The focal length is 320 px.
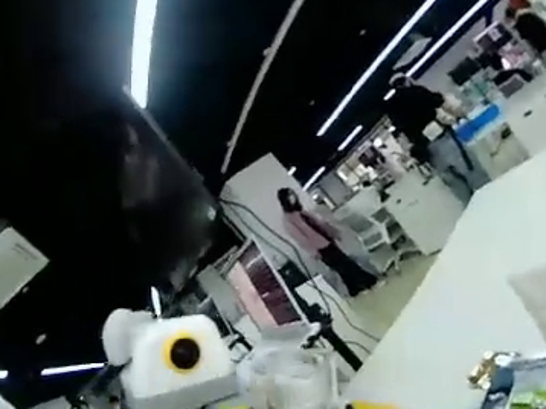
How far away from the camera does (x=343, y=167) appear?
5211mm

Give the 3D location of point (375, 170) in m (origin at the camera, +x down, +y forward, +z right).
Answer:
(-0.588, 4.955, 1.629)

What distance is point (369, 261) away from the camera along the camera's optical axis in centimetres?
354.3

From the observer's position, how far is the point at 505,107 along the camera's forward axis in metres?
2.283

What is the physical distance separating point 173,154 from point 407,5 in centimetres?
454.9

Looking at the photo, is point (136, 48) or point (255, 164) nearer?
point (136, 48)

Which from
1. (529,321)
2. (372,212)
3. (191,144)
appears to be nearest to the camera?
(529,321)

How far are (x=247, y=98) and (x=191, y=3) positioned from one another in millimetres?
1650

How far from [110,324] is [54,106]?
92.82 inches

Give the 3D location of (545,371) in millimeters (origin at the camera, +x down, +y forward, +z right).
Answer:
(171, 223, 305)

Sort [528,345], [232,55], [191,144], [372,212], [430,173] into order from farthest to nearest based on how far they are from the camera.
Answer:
1. [191,144]
2. [372,212]
3. [232,55]
4. [430,173]
5. [528,345]

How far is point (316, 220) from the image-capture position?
3.713 metres

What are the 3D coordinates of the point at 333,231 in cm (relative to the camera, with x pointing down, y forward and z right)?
(30.6, 369.1, 70.2)

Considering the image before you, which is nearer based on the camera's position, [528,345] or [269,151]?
[528,345]

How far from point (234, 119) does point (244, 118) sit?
0.136 metres

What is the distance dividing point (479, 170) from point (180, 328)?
2518 mm

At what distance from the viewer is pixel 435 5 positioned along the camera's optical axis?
12.514ft

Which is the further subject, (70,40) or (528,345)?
(70,40)

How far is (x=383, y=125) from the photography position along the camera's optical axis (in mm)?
4840

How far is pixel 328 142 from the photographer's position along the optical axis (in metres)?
5.314

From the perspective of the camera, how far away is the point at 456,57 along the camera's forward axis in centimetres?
433.0

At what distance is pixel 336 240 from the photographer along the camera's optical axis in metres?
3.639

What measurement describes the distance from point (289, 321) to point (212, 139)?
3.585 metres
